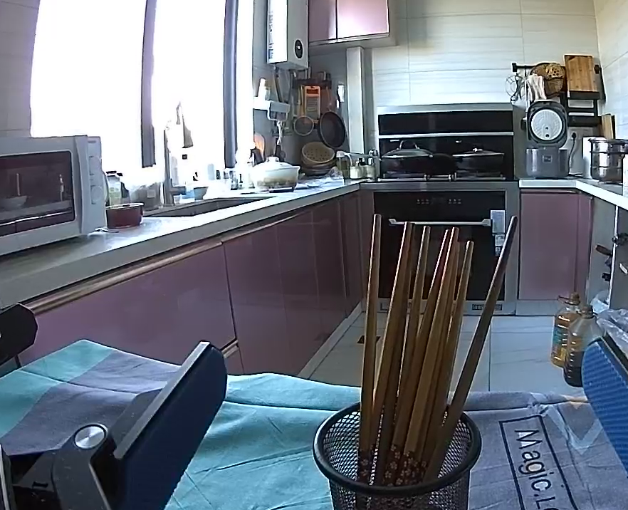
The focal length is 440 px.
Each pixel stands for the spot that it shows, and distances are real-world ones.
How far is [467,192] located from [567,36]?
1340 millimetres

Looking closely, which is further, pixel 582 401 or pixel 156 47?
pixel 156 47

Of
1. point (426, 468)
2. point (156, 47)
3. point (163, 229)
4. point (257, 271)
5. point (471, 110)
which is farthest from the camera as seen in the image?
point (471, 110)

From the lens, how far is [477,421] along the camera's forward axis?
1.140ft

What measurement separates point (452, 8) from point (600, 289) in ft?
6.665

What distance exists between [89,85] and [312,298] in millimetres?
1300

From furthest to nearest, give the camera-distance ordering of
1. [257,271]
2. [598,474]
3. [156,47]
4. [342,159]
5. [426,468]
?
1. [342,159]
2. [156,47]
3. [257,271]
4. [598,474]
5. [426,468]

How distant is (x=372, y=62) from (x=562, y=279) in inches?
73.85

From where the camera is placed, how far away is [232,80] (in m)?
2.384

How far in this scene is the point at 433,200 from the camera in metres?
2.326

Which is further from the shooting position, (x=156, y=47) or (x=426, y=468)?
(x=156, y=47)

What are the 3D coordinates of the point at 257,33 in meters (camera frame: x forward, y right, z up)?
(2.339, -0.381, 1.280)

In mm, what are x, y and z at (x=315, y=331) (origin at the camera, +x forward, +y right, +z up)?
(1943, 3, -340)

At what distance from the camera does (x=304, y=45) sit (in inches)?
102.20

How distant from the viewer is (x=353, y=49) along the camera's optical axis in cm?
273.2

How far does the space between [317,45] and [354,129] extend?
632 mm

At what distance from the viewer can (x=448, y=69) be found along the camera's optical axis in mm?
2592

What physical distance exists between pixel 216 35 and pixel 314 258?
1.400m

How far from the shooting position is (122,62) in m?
1.610

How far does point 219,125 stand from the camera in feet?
7.895

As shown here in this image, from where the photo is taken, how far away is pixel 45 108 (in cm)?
128.4

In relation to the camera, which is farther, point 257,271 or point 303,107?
point 303,107

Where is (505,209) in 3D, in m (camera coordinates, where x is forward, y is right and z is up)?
(2.173, 1.016, 0.237)
